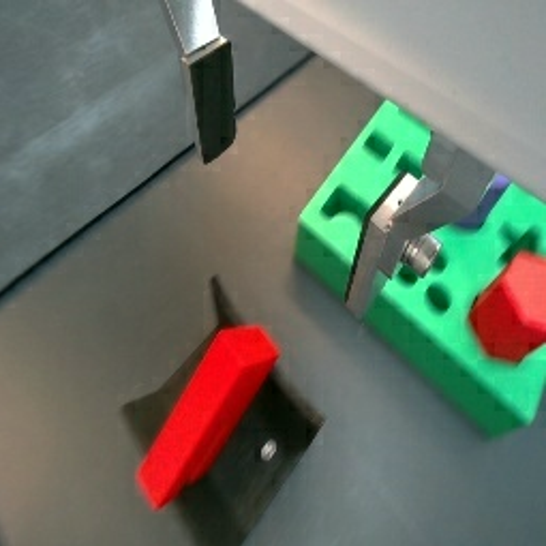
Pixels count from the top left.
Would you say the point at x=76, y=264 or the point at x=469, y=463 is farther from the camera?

the point at x=76, y=264

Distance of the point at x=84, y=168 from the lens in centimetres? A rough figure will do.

36 cm

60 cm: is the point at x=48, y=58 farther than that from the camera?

no

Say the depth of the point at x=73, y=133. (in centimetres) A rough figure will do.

35 cm

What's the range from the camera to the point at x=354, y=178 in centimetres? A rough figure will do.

35 cm

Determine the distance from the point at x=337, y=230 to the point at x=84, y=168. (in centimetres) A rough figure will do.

27 cm

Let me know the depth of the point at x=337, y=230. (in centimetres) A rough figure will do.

32 cm

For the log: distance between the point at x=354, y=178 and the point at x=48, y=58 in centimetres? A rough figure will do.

33 cm

